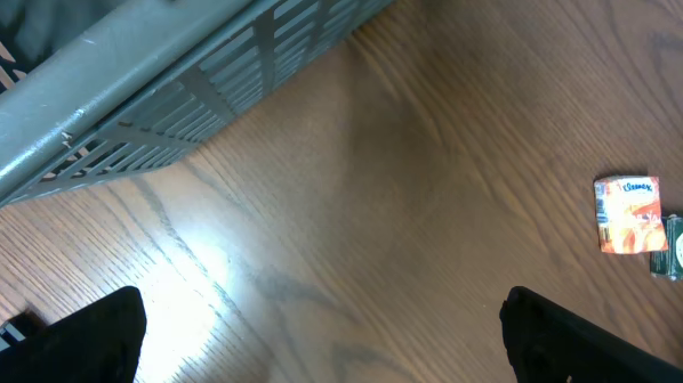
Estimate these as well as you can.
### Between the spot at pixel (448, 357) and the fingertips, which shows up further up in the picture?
the fingertips

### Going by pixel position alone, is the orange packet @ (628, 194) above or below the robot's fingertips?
above

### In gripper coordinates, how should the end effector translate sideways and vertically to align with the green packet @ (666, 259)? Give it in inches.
14in to the right / 6in down

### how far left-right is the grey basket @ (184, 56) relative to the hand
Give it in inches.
2in to the left

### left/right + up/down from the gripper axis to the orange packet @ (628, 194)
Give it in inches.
12in to the right / 4in down

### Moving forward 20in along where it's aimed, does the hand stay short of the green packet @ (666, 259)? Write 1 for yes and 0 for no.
0

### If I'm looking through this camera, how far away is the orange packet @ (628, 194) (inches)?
approximately 14in

